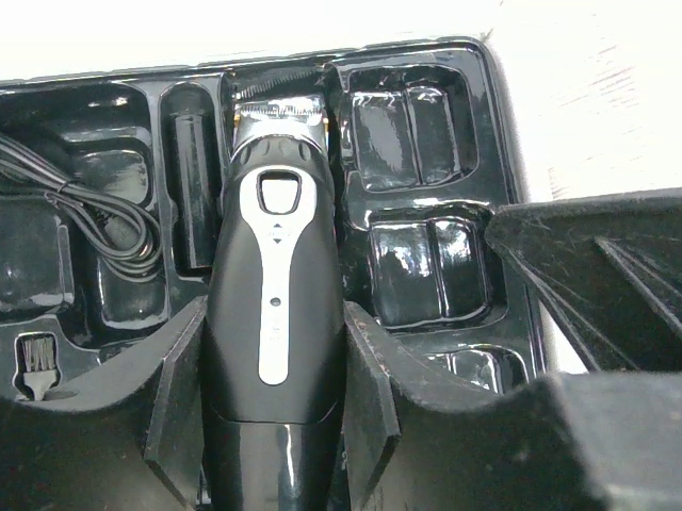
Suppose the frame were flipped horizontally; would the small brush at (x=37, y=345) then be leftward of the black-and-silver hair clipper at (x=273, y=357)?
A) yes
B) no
B
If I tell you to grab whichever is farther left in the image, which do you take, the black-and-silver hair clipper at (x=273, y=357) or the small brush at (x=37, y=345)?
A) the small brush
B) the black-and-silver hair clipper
A
